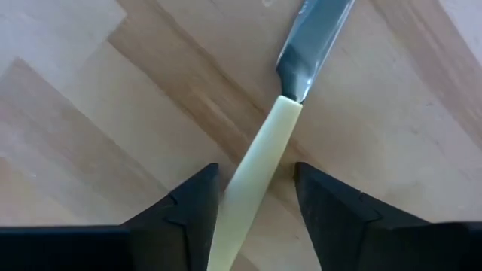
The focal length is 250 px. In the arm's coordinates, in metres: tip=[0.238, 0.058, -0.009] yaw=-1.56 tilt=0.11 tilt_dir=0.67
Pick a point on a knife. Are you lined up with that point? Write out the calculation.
Knife: pixel (265, 153)
Going straight down, the gripper lands at: (263, 176)
Offset right in the image ~ 0.000 m
Offset up in the image ~ 0.013 m
Image right, in the arm's axes = (cos(yaw), sin(yaw)) = (cos(-1.56), sin(-1.56)) = (0.011, -1.000)
Image up, in the arm's axes = (-sin(yaw), cos(yaw)) = (1.000, 0.011)
Move = offset right * image right + offset up * image up = 0.000 * (0.011, -1.000) + 0.013 * (1.000, 0.011) = (0.013, 0.000) m
Goal = tip + move = (0.238, 0.058) + (0.013, 0.000) = (0.251, 0.058) m
Length of the move = sqrt(0.013**2 + 0.000**2) = 0.013 m
Lined up (within 0.02 m)? 0.013 < 0.02, so yes
